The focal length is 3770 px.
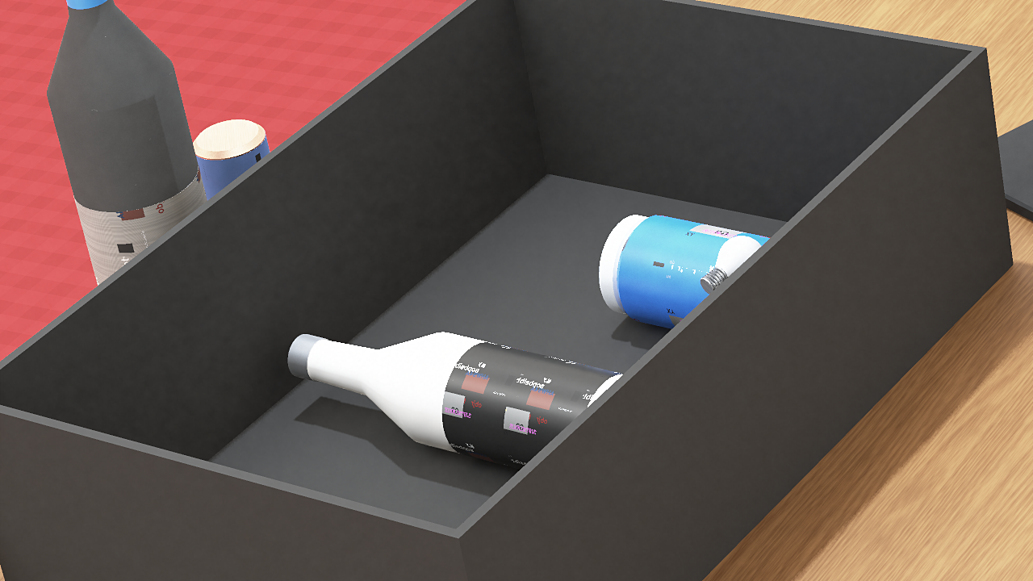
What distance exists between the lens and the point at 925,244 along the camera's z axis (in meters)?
2.486

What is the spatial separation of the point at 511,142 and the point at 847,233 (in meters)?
0.428

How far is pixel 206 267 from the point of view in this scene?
8.239 ft

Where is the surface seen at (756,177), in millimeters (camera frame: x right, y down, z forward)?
(171, -80, 2683)

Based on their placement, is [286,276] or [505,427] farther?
[286,276]

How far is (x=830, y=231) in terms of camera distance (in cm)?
238.5

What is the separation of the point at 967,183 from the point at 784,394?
0.778 ft

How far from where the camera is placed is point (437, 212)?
270.8 centimetres

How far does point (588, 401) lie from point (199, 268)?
0.293m

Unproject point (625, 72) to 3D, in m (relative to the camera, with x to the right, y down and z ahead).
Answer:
(0.079, -0.157, 2.706)

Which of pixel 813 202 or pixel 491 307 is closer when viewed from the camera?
pixel 813 202

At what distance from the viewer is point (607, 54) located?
8.884 feet

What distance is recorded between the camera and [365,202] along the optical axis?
263.8cm

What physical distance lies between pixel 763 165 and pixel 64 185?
232.7cm

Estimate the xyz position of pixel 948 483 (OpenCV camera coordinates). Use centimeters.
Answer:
(27.3, 12.2, 237.9)

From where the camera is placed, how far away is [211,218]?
250.7 centimetres

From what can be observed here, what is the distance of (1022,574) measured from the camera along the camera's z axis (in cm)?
228.4

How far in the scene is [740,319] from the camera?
2317 millimetres

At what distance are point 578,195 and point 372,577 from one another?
2.126ft

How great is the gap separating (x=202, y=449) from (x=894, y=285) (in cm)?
47.9
